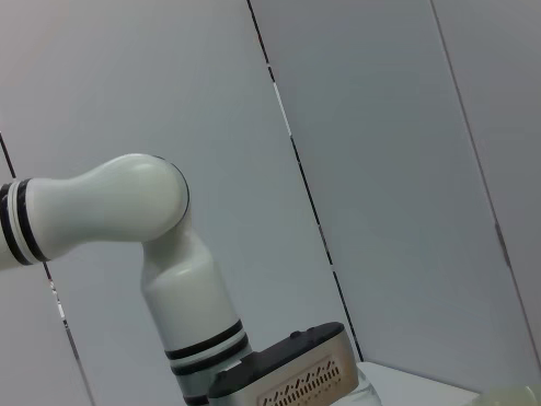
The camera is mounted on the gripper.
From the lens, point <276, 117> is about 104.6 centimeters away.
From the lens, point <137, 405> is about 94.3 centimeters away.
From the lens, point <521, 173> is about 63.1 centimeters away.
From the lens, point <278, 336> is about 102.4 centimeters away.
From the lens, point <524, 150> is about 62.1 centimeters away.
